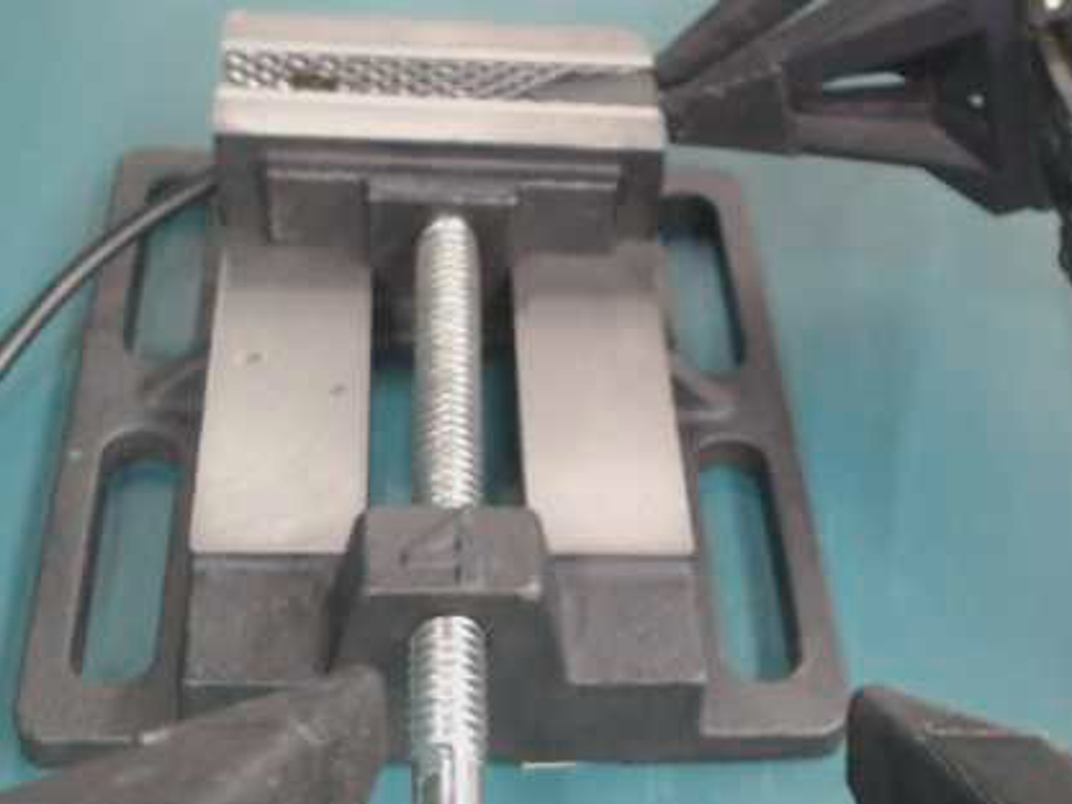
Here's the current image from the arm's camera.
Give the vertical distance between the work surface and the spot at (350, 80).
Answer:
It's 5.1 cm up.
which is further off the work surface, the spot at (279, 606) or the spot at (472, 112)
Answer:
The spot at (472, 112) is higher.
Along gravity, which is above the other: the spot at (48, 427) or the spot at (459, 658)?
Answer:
The spot at (459, 658) is higher.
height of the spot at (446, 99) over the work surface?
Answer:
Its height is 5.5 cm.
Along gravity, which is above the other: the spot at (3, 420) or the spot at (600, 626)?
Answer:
The spot at (600, 626) is higher.
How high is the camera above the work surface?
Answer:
It's 27.7 cm up.
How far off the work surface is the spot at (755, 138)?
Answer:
It's 5.1 cm up.
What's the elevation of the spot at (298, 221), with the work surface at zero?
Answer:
Its height is 3.6 cm.
